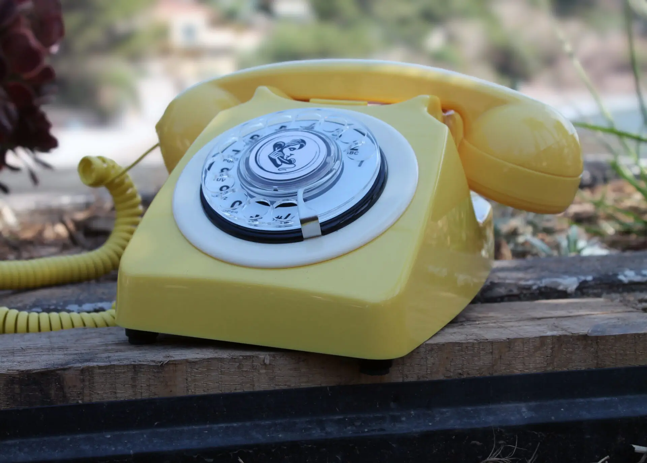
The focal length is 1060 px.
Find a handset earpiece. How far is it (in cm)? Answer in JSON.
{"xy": [523, 158], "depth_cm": 47.3}
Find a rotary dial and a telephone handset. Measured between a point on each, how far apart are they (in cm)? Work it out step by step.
Rotary dial: at (292, 175), depth ≈ 43.1 cm
Telephone handset: at (480, 111), depth ≈ 49.1 cm
Gap across the image ≈ 9.1 cm
Depth gap = 49.1 - 43.1 = 6.0 cm
Total distance = sqrt(gap across the image^2 + depth gap^2) = sqrt(9.1^2 + 6.0^2) = 10.9 cm
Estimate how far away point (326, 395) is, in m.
0.407
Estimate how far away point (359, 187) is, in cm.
42.5
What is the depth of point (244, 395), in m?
0.405
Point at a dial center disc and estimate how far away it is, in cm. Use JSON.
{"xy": [288, 156], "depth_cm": 44.1}
